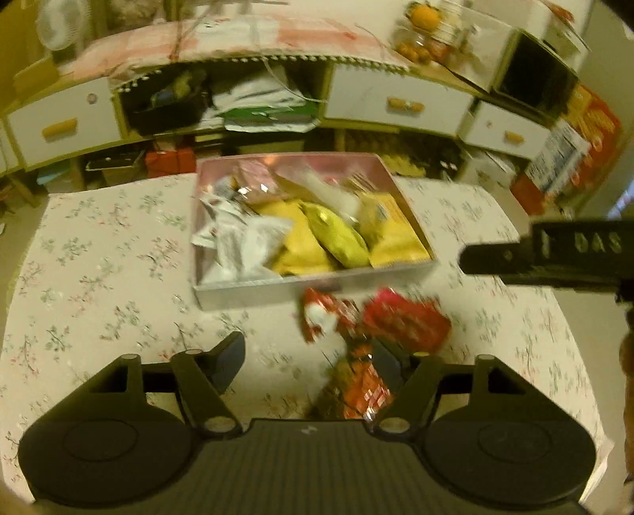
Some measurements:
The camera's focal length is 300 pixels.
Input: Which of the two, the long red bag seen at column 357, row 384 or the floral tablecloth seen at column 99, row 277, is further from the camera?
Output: It's the floral tablecloth.
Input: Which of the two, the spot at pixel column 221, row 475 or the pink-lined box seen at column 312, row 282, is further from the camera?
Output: It's the pink-lined box seen at column 312, row 282.
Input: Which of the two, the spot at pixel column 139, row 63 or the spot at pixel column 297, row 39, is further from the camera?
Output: It's the spot at pixel column 297, row 39.
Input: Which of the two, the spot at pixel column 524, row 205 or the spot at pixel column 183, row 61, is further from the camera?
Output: It's the spot at pixel column 524, row 205.
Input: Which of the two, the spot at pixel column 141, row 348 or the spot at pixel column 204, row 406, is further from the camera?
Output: It's the spot at pixel column 141, row 348.
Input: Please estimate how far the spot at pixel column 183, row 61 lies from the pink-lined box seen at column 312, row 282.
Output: approx 0.605 m
